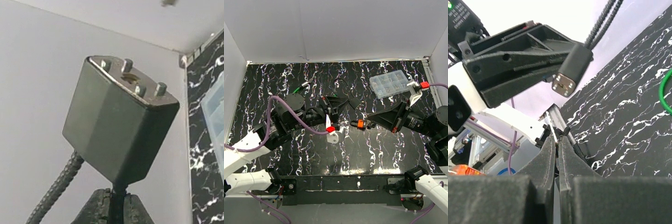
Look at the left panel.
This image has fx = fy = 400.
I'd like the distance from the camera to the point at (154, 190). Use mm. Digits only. 810
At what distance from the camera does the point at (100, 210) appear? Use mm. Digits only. 116
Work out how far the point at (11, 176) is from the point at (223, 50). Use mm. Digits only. 486
